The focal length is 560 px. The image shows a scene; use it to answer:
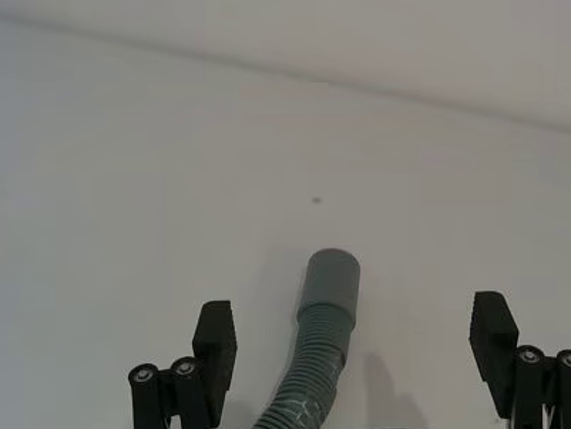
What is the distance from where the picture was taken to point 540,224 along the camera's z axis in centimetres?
34.1

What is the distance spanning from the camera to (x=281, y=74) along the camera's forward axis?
1.564ft

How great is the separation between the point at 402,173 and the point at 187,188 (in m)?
0.143

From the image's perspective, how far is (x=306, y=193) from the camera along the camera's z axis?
0.360m

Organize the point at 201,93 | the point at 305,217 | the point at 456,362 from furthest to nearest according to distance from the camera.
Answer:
the point at 201,93 > the point at 305,217 > the point at 456,362

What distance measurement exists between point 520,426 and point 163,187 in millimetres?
278

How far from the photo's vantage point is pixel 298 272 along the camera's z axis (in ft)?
1.008

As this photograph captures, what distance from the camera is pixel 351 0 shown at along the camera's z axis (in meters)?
0.441

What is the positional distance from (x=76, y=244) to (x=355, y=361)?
17.1cm

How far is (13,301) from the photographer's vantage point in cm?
29.3

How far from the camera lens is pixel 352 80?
1.563 ft

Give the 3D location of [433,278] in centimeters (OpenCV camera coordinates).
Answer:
(8.2, 3.6, 30.4)

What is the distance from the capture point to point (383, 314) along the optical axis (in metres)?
0.284

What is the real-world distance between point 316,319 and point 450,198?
0.161 m

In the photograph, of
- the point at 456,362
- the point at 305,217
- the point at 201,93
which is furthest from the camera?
the point at 201,93

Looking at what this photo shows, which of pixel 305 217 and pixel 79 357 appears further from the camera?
pixel 305 217

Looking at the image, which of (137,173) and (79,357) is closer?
(79,357)

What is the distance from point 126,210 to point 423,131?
220 mm

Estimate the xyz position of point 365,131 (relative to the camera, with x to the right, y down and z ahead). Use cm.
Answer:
(5.9, -6.1, 41.5)

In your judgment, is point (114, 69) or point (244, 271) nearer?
point (244, 271)

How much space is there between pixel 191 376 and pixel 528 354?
9.2cm

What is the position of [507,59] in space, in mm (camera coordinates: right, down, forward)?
(172, -121, 427)

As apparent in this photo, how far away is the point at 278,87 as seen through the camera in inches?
18.08
